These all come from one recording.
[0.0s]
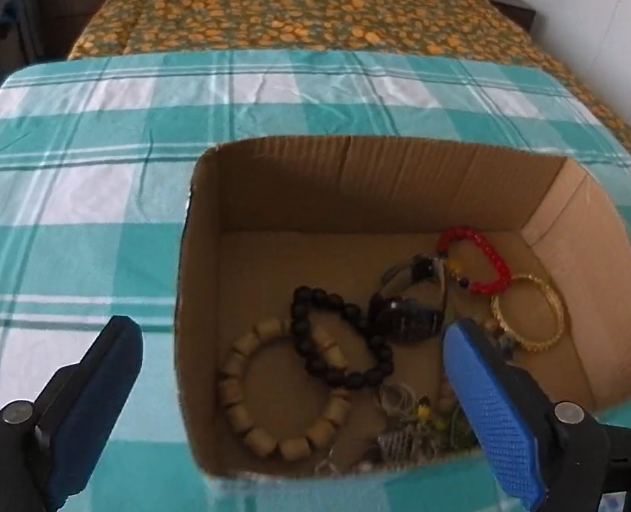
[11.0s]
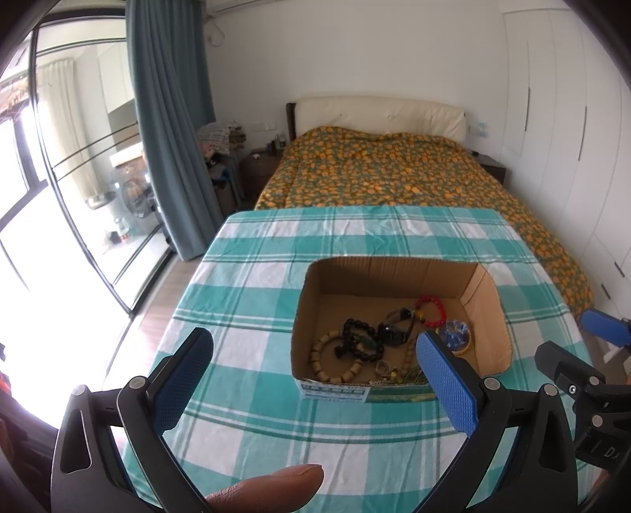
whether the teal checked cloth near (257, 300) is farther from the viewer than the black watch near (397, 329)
Yes.
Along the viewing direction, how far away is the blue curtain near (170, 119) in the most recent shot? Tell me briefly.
Approximately 49.1 inches.
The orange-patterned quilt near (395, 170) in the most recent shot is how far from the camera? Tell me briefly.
Around 64.2 inches.
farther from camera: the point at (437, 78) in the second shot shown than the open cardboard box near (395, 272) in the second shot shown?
Yes.
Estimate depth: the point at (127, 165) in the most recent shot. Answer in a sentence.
I'd say 69.8 inches.
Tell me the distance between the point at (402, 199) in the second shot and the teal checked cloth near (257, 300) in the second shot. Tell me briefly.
44.0 inches
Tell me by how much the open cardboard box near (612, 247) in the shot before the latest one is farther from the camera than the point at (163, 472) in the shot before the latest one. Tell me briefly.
Looks like 2.1 inches.
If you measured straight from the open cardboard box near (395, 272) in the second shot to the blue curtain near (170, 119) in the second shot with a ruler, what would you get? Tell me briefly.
Estimated: 68.0 inches.
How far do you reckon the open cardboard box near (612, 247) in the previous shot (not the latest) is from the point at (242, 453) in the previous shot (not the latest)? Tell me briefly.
Close to 11.4 inches.
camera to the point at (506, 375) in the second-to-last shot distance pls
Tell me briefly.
Approximately 3.6 inches.
